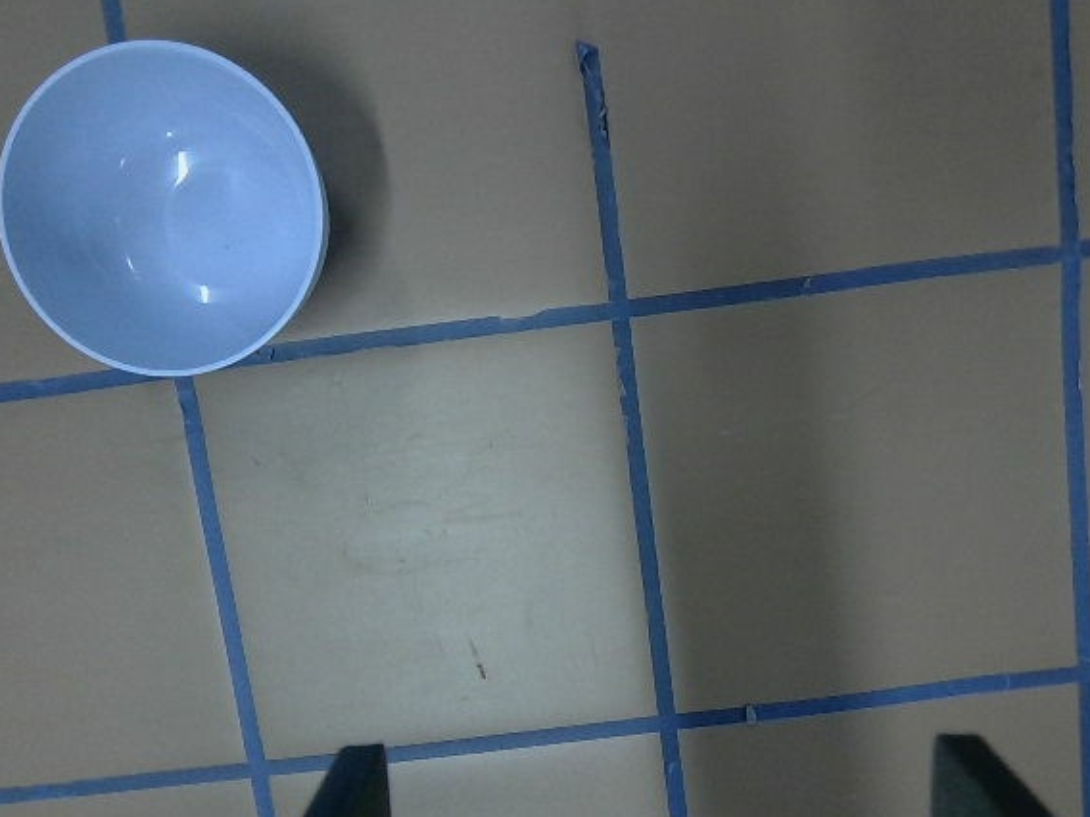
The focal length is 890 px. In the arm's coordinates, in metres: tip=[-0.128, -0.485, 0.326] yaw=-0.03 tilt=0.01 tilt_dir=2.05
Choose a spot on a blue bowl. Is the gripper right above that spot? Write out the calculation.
Blue bowl: pixel (164, 206)
Spot straight below the gripper: (614, 480)
Gap right in the picture ≈ -0.231 m
Gap up in the picture ≈ 0.150 m
Picture right, in the arm's axes = (cos(yaw), sin(yaw)) = (cos(-0.03), sin(-0.03)) = (1.000, -0.030)
Picture up, in the arm's axes = (-sin(yaw), cos(yaw)) = (0.030, 1.000)
Move = gap right × picture right + gap up × picture up = -0.231 × (1.000, -0.030) + 0.150 × (0.030, 1.000) = (-0.227, 0.157) m
New position = tip + move = (-0.128, -0.485) + (-0.227, 0.157) = (-0.355, -0.328) m
Distance to move = √((-0.227)² + 0.157²) = 0.276 m
Lined up (within 0.02 m)? 0.276 ≥ 0.02, so no
